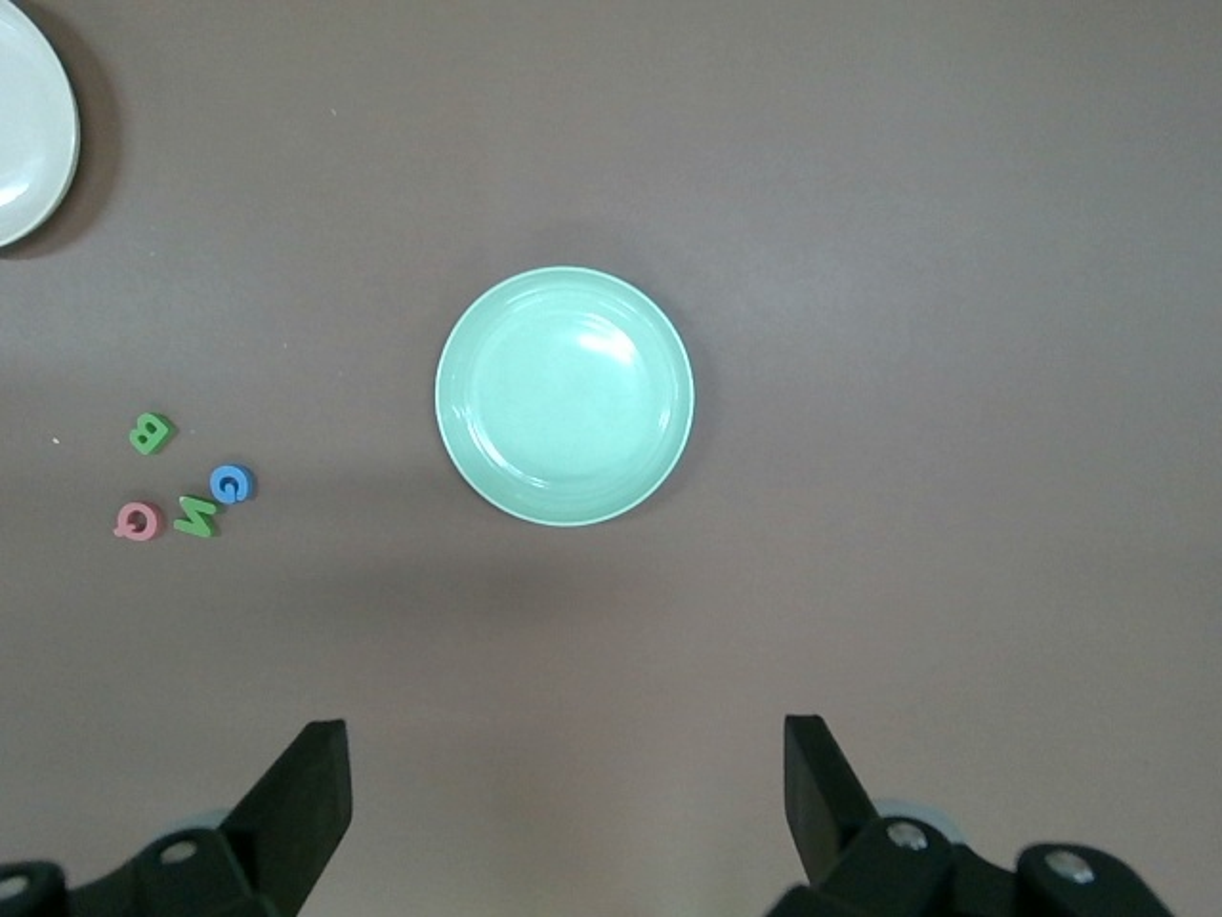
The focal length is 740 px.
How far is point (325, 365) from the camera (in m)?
0.592
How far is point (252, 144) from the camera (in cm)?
57.1
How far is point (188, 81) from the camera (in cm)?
56.6
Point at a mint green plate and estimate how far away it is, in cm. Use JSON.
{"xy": [566, 392], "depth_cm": 58.7}
